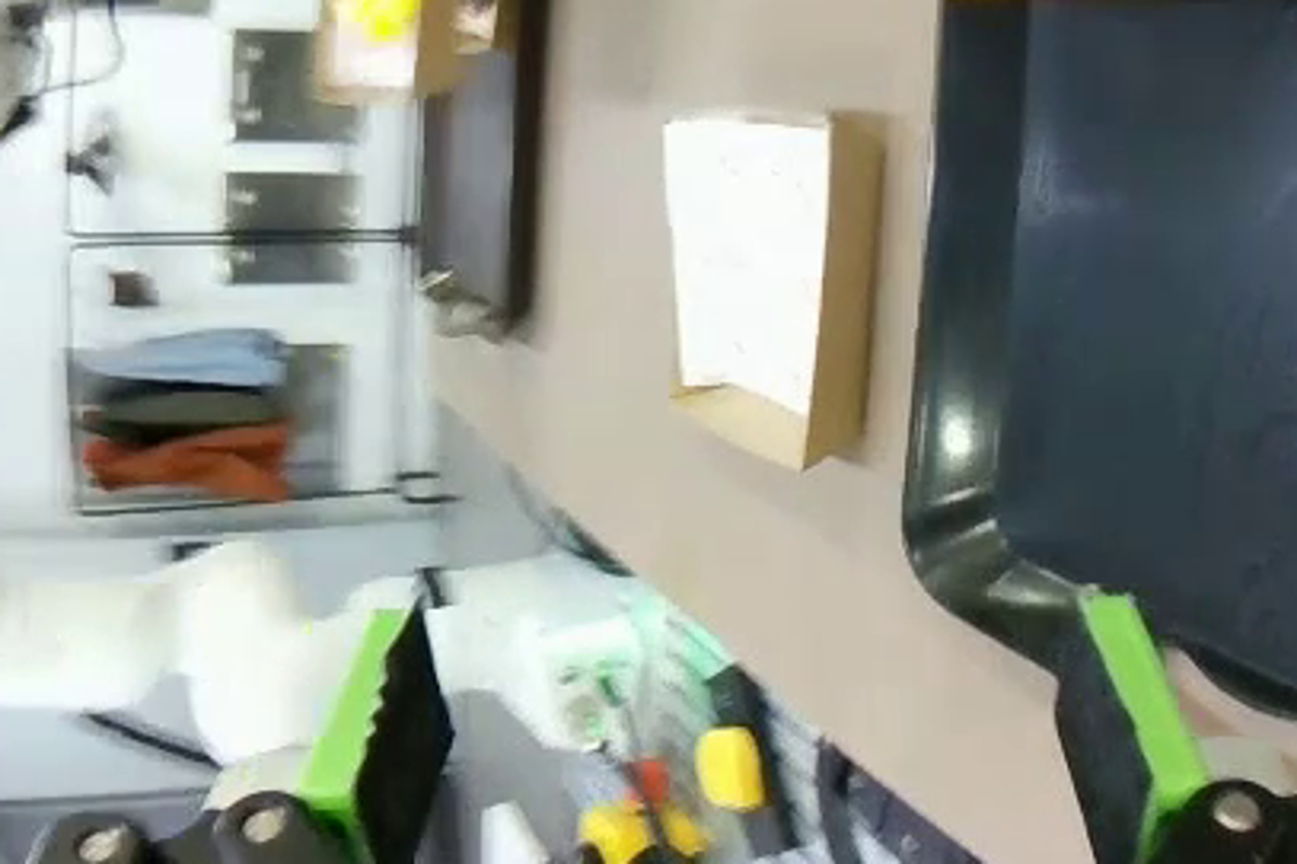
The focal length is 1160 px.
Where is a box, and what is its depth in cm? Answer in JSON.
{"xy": [772, 196], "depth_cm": 49.5}
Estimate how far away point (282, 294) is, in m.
3.98
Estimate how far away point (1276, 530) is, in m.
0.29
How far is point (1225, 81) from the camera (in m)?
0.30
